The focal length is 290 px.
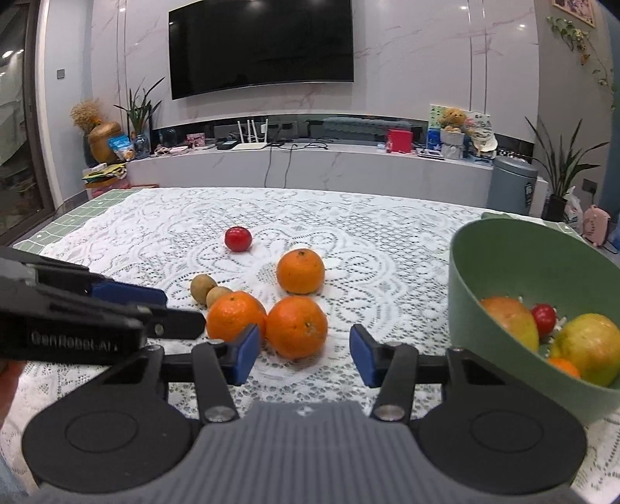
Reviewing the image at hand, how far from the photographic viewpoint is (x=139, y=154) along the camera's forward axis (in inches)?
70.85

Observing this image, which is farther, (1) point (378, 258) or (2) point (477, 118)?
(2) point (477, 118)

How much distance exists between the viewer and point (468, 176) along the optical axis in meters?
1.327

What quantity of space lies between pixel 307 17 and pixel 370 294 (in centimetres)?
168.9

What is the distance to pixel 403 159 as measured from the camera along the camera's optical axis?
1386mm

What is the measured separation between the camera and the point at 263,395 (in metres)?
0.176

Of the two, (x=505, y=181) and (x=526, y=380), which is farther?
(x=505, y=181)

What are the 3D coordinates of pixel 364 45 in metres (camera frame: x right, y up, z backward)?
(0.337, 1.241, -1.312)

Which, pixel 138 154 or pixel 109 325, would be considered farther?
pixel 138 154

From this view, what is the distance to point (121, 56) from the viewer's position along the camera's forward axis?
1.557 metres

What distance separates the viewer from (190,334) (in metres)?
0.155

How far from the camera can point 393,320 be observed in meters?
0.235

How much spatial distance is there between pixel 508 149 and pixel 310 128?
1.284 metres

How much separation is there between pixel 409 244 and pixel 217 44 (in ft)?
5.949

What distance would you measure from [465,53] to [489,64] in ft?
0.539

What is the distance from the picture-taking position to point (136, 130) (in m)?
1.745

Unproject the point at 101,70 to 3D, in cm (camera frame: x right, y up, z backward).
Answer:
(-178.7, 166.6, -163.7)

